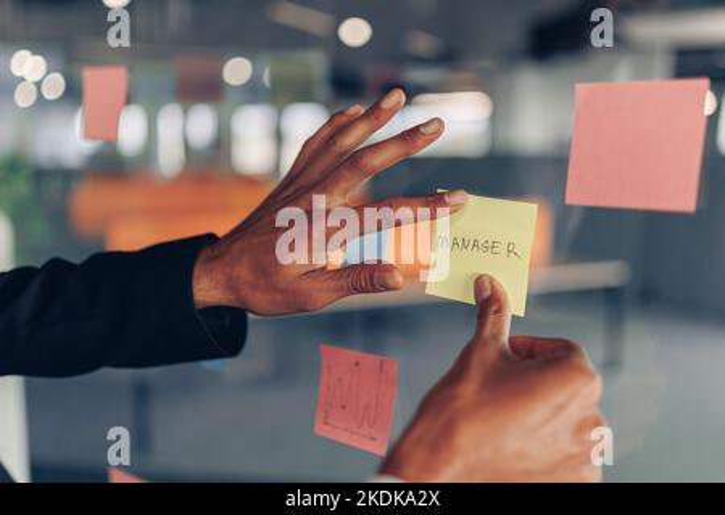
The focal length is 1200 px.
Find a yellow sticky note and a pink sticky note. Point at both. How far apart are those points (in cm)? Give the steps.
Yellow sticky note: at (484, 250), depth ≈ 76.7 cm
Pink sticky note: at (638, 145), depth ≈ 74.9 cm
Gap in the image plane ≈ 11.5 cm
Depth gap = 76.7 - 74.9 = 1.8 cm
Total distance = √(gap in the image plane² + depth gap²) = √(11.5² + 1.8²) = 11.6 cm
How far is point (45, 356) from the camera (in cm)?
96.0
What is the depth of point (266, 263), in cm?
84.3
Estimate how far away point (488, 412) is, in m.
0.719
